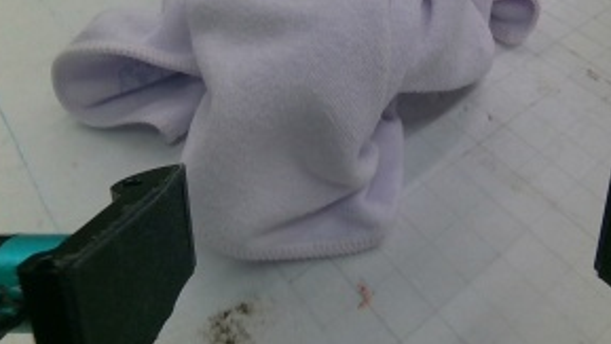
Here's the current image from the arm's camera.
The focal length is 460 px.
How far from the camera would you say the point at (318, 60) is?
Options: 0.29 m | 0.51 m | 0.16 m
0.16 m
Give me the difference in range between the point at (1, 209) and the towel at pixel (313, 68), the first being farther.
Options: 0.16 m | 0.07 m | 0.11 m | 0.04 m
0.07 m
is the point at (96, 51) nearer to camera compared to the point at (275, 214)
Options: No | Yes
No
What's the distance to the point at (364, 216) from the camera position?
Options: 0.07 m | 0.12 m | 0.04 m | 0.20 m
0.20 m
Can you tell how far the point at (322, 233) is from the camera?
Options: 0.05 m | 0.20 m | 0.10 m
0.20 m
